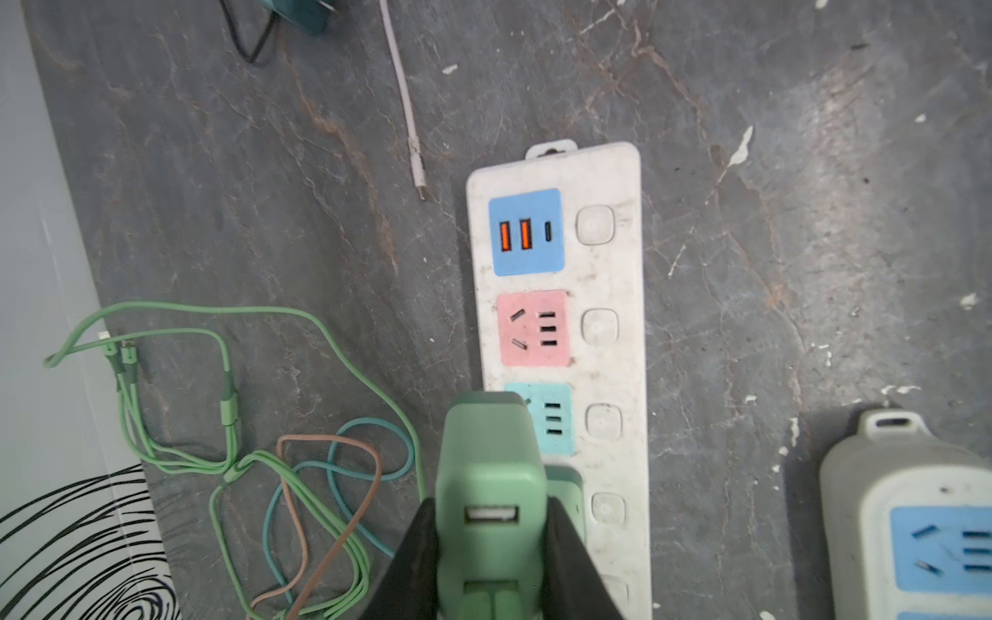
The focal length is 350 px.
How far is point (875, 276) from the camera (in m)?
0.146
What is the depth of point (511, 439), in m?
0.090
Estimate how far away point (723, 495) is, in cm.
17.8
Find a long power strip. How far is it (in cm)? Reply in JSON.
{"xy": [553, 207], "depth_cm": 15.5}
